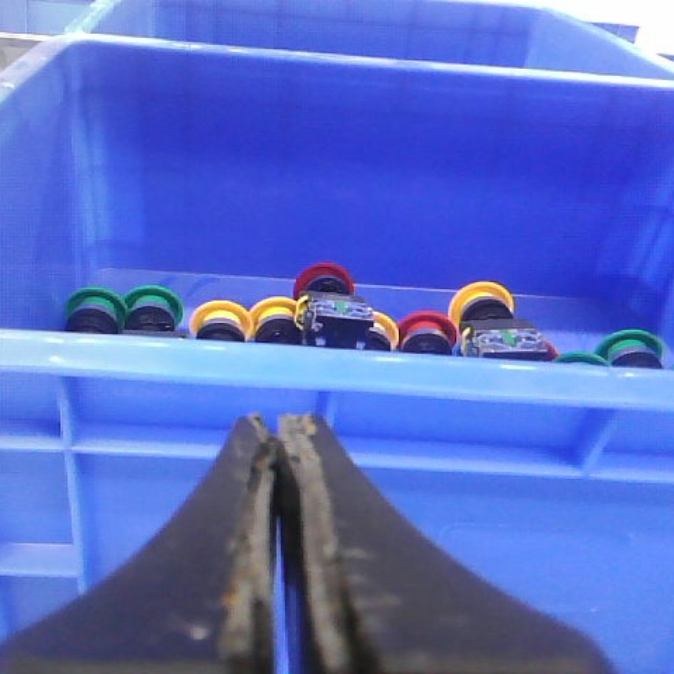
gap fingertips the blue crate at [13, 452]	0.098 meters
